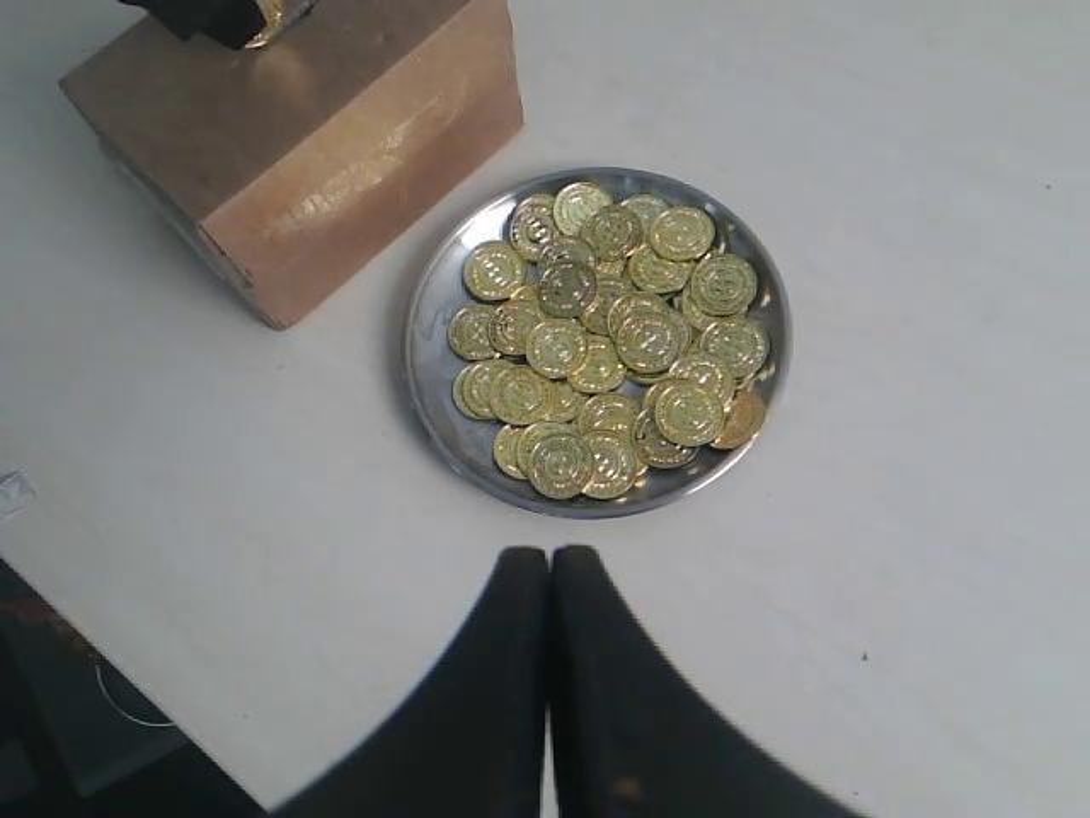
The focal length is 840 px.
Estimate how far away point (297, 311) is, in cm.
47.2
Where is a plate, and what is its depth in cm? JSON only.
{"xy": [464, 442], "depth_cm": 43.2}
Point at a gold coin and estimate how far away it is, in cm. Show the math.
Pixel: (683, 234)
Opposite edges: (649, 233), (714, 233)
Size in pixels = 714 - 649 = 65 px
Physical size: about 3.5 cm
Depth = focal length * physical size / size in pixels = 840 * 3.5 / 65 = 45.2 cm
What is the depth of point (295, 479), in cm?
44.4
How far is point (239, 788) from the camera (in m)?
0.389
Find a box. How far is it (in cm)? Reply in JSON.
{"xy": [293, 154], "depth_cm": 39.7}
